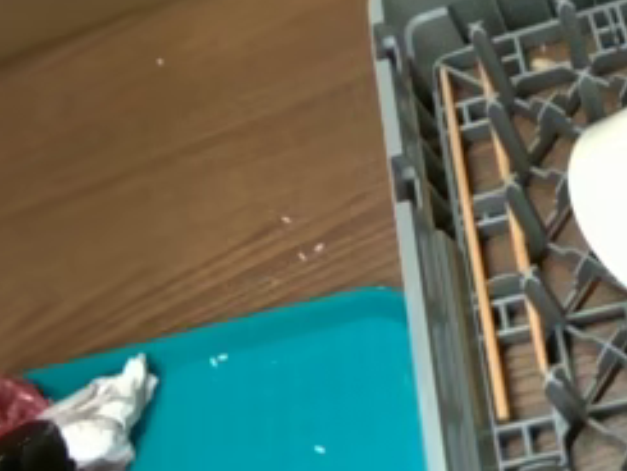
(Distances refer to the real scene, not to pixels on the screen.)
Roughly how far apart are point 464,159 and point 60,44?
0.42 meters

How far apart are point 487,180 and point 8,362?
0.37 meters

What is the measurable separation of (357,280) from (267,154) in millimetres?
132

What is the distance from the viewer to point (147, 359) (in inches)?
22.82

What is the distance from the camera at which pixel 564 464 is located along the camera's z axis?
0.43 meters

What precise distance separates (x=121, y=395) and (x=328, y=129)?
22.5 cm

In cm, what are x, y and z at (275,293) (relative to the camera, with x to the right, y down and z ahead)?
(-2.2, 3.8, 57.6)

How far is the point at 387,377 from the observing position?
1.674ft

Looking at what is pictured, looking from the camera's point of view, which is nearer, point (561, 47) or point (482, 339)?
point (482, 339)

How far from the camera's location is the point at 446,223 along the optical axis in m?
0.49

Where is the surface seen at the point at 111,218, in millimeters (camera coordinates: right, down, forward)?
(-148, -14, 667)

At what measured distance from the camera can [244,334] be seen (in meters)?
0.56

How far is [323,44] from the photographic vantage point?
647 millimetres

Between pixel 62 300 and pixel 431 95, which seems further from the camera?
pixel 62 300

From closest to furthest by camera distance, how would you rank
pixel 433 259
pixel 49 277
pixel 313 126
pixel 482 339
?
pixel 433 259
pixel 482 339
pixel 313 126
pixel 49 277

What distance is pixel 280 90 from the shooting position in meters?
0.65

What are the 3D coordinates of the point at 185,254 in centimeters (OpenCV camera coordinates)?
(-8.7, 1.2, 62.2)

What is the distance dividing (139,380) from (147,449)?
0.04 meters

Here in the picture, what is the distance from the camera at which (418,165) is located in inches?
18.57

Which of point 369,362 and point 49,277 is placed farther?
point 49,277

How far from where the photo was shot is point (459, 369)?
0.43 metres

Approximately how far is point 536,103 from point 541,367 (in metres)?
0.17

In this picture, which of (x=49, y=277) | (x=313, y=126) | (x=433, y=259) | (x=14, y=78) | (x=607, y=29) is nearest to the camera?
(x=433, y=259)
